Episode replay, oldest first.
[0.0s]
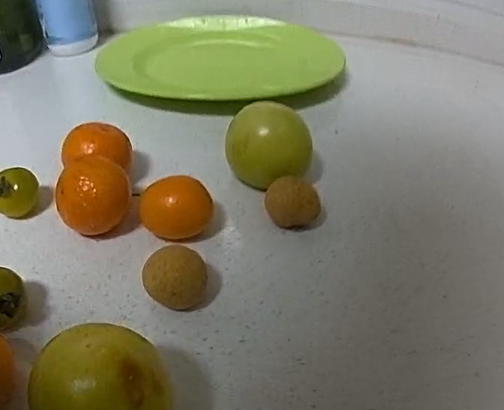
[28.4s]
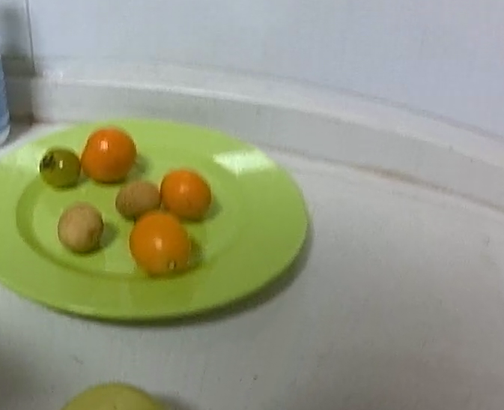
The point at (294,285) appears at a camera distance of 27.1cm.
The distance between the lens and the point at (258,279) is 24.1cm.
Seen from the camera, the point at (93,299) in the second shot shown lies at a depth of 21.2cm.
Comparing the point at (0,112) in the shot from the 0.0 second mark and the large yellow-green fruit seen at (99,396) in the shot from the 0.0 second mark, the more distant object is the point at (0,112) in the shot from the 0.0 second mark.
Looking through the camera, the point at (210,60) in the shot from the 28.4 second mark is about 39.4cm away.
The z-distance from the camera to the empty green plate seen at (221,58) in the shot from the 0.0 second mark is 42.7cm.
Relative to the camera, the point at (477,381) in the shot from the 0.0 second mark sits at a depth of 17.7cm.
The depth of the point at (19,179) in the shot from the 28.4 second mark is 29.8cm.
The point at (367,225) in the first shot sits 25.1cm from the camera.
